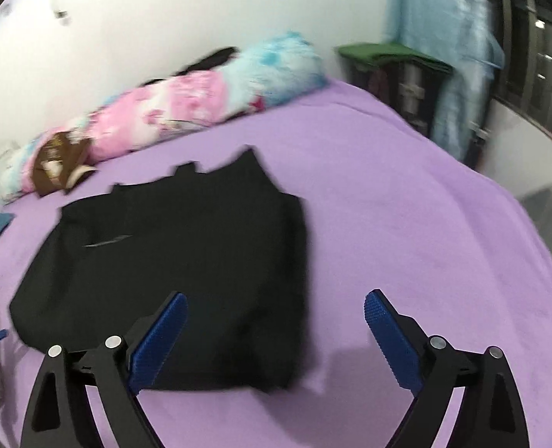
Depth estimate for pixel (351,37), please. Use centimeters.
85.1 cm
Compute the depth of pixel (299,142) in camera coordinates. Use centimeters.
52.3 cm
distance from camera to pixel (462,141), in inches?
24.3 in
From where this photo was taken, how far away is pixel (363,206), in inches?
13.3 in
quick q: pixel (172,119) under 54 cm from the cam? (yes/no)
no
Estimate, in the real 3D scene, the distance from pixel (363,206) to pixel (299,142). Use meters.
0.257 m
